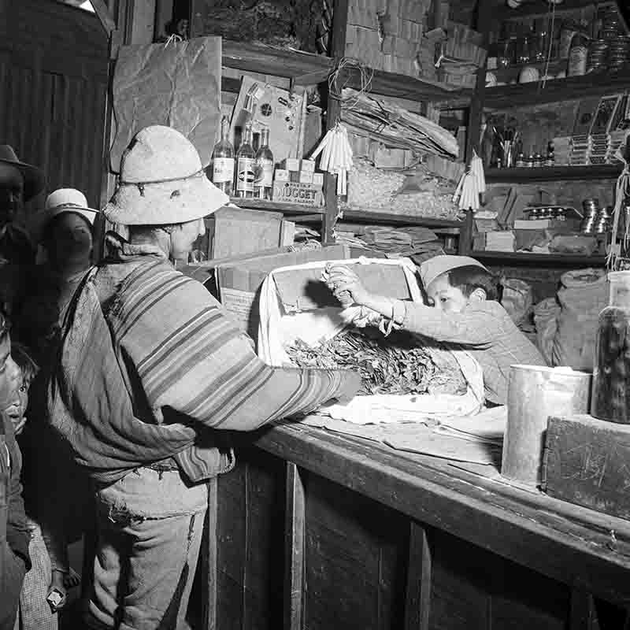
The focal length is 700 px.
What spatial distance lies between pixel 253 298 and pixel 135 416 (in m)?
0.78

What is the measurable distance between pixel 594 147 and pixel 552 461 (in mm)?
3773

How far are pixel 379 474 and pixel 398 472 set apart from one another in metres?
0.05

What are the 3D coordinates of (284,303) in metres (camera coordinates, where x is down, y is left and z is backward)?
(-0.04, 0.10, -2.38)

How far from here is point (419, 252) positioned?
4.84m

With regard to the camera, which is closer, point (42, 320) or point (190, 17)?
point (42, 320)

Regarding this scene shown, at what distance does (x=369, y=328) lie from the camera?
2428 mm

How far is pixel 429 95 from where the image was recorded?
16.2 feet

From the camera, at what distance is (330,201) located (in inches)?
167

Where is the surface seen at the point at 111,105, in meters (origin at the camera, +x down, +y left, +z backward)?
(-1.10, 1.08, -3.68)

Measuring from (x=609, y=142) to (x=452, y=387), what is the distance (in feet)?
9.99

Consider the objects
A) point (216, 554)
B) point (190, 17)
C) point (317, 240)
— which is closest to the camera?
point (216, 554)

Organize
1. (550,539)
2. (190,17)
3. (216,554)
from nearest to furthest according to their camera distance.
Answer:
1. (550,539)
2. (216,554)
3. (190,17)

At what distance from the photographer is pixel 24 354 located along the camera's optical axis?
9.12 feet

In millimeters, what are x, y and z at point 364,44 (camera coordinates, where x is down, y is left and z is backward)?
(-1686, -307, -4340)

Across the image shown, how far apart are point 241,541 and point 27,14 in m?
4.94

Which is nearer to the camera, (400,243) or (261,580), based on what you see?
(261,580)

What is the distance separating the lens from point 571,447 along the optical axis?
1.31 m

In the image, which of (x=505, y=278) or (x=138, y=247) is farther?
(x=505, y=278)

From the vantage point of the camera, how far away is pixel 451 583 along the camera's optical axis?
146 cm

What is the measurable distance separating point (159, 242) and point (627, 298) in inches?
47.9

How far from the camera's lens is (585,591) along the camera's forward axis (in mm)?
1134

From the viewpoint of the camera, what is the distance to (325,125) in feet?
14.1
